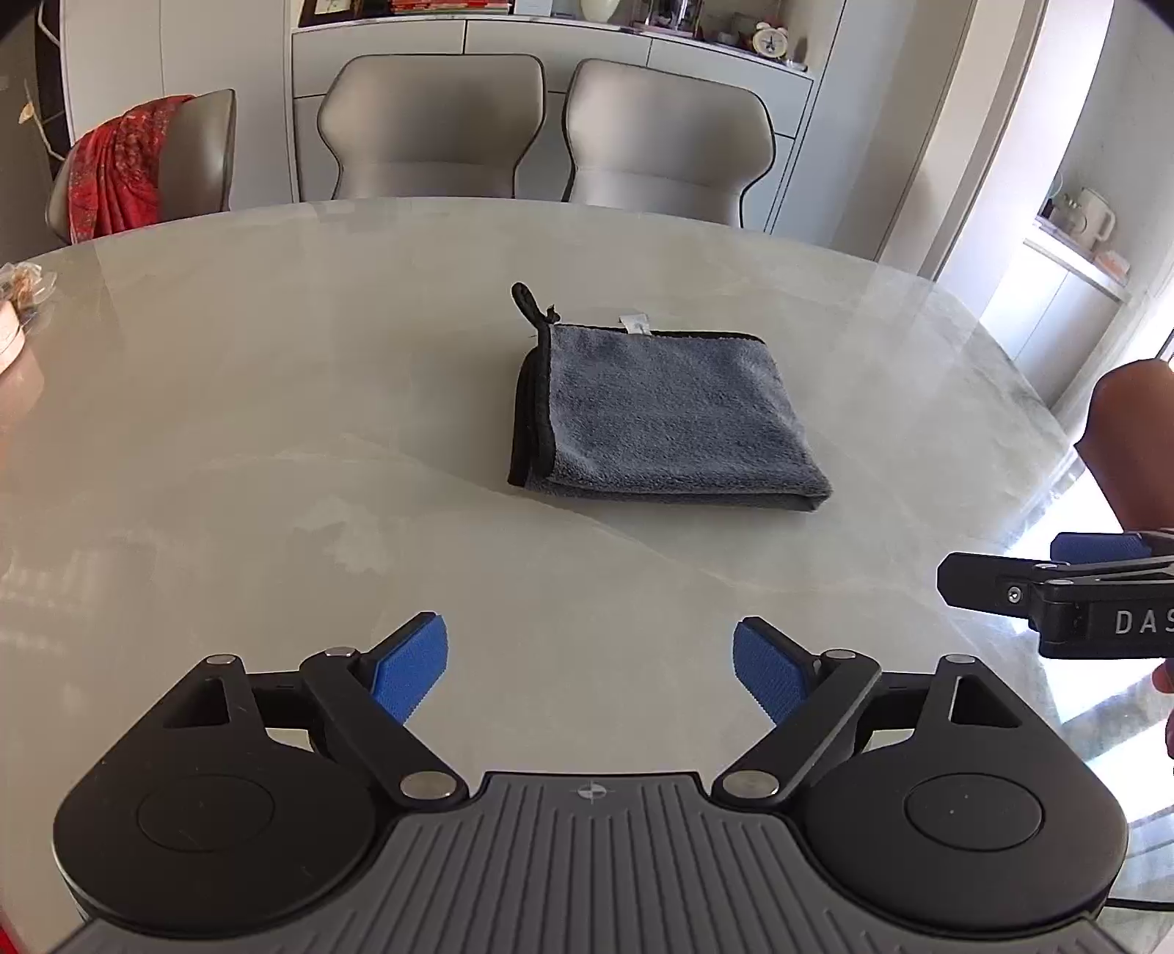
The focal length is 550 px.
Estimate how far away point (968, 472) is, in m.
0.42
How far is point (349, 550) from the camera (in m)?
0.29
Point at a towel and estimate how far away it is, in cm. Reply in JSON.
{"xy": [662, 415], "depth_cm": 33.5}
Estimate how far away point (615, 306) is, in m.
0.48
